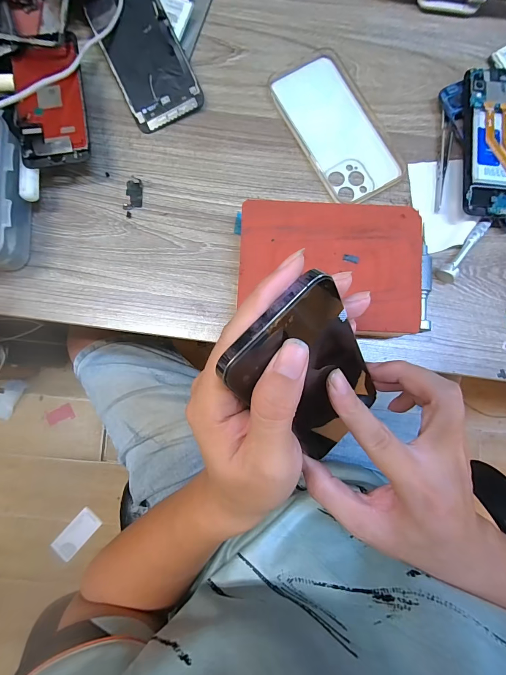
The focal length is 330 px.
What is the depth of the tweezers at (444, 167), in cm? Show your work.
Edge pixels: (444, 111), (435, 212)
Physical size parallel to the image plane ≈ 10.4 cm
Size in pixels = √((444 − 435)² + (212 − 111)²) = 101 px
Distance from the camera = focal length × physical size / size in pixels = 330 × 10.4 / 101 = 34.0 cm
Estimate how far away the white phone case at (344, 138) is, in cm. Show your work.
Edge pixels: (296, 68), (374, 196)
Physical size parallel to the image plane ≈ 15.5 cm
Size in pixels = √((374 − 296)² + (196 − 68)²) = 150 px
Distance from the camera = focal length × physical size / size in pixels = 330 × 15.5 / 150 = 34.1 cm
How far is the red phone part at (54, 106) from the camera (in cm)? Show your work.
Edge pixels: (38, 47), (53, 166)
Physical size parallel to the image plane ≈ 11.3 cm
Size in pixels = √((53 − 38)² + (166 − 47)²) = 120 px
Distance from the camera = focal length × physical size / size in pixels = 330 × 11.3 / 120 = 31.1 cm
